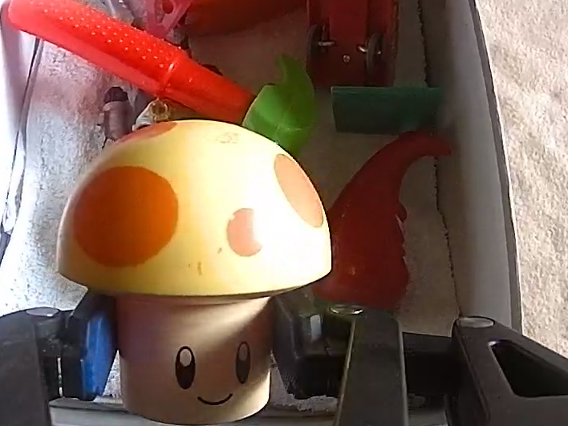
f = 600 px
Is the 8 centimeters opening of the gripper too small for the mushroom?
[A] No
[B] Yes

[A] No

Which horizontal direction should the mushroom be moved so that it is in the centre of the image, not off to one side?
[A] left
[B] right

[B] right

